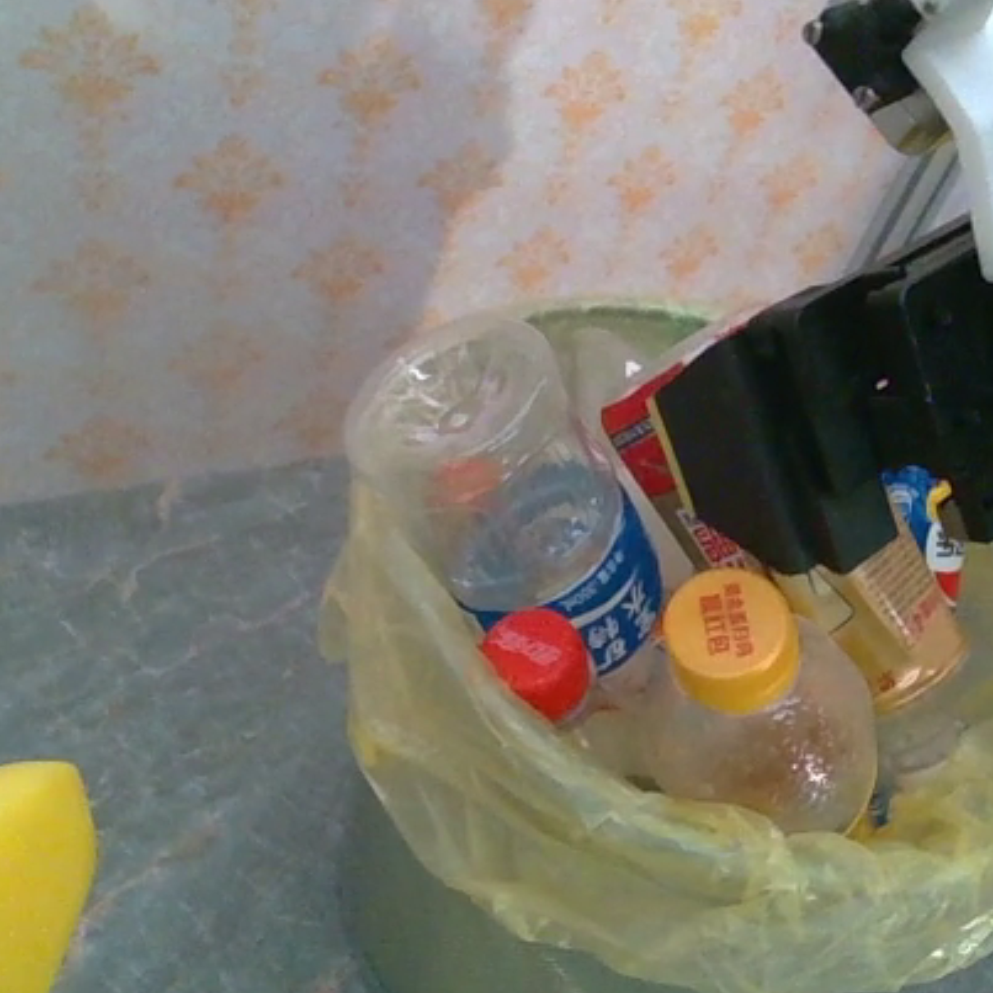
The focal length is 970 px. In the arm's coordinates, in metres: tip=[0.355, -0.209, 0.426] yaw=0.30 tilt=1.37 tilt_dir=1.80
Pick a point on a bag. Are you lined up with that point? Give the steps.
Bag: at (513, 831)
Spot straight below the gripper: below the image
Gap right in the image ≈ 0.039 m
Gap up in the image ≈ 0.092 m
Image right, in the arm's axes = (cos(yaw), sin(yaw)) = (cos(0.30), sin(0.30)) = (0.955, 0.296)
Image up, in the arm's axes = (-sin(yaw), cos(yaw)) = (-0.296, 0.955)
Move = gap right · image right + gap up · image up = 0.039 · (0.955, 0.296) + 0.092 · (-0.296, 0.955) = (0.010, 0.099) m
New position = tip + move = (0.355, -0.209) + (0.010, 0.099) = (0.365, -0.110) m
Distance to move = √(0.010² + 0.099²) = 0.100 m
Lined up (within 0.02 m)? 0.100 ≥ 0.02, so no
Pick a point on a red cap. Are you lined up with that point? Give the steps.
Red cap: at (538, 664)
Spot straight below the gripper: below the image
Gap right in the image ≈ 0.033 m
Gap up in the image ≈ 0.118 m
Image right, in the arm's axes = (cos(yaw), sin(yaw)) = (cos(0.30), sin(0.30)) = (0.955, 0.296)
Image up, in the arm's axes = (-sin(yaw), cos(yaw)) = (-0.296, 0.955)
Move = gap right · image right + gap up · image up = 0.033 · (0.955, 0.296) + 0.118 · (-0.296, 0.955) = (-0.003, 0.122) m
New position = tip + move = (0.355, -0.209) + (-0.003, 0.122) = (0.352, -0.087) m
Distance to move = √((-0.003)² + 0.122²) = 0.122 m
Lined up (within 0.02 m)? 0.122 ≥ 0.02, so no
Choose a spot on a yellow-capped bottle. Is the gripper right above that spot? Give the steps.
Yellow-capped bottle: at (735, 681)
Spot straight below the gripper: below the image
Gap right in the image ≈ 0.066 m
Gap up in the image ≈ 0.083 m
Image right, in the arm's axes = (cos(yaw), sin(yaw)) = (cos(0.30), sin(0.30)) = (0.955, 0.296)
Image up, in the arm's axes = (-sin(yaw), cos(yaw)) = (-0.296, 0.955)
Move = gap right · image right + gap up · image up = 0.066 · (0.955, 0.296) + 0.083 · (-0.296, 0.955) = (0.038, 0.099) m
New position = tip + move = (0.355, -0.209) + (0.038, 0.099) = (0.393, -0.110) m
Distance to move = √(0.038² + 0.099²) = 0.106 m
Lined up (within 0.02 m)? 0.106 ≥ 0.02, so no
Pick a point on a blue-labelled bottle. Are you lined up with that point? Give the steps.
Blue-labelled bottle: at (538, 538)
Spot straight below the gripper: below the image
Gap right in the image ≈ 0.029 m
Gap up in the image ≈ 0.154 m
Image right, in the arm's axes = (cos(yaw), sin(yaw)) = (cos(0.30), sin(0.30)) = (0.955, 0.296)
Image up, in the arm's axes = (-sin(yaw), cos(yaw)) = (-0.296, 0.955)
Move = gap right · image right + gap up · image up = 0.029 · (0.955, 0.296) + 0.154 · (-0.296, 0.955) = (-0.018, 0.156) m
New position = tip + move = (0.355, -0.209) + (-0.018, 0.156) = (0.337, -0.053) m
Distance to move = √((-0.018)² + 0.156²) = 0.157 m
Lined up (within 0.02 m)? 0.157 ≥ 0.02, so no
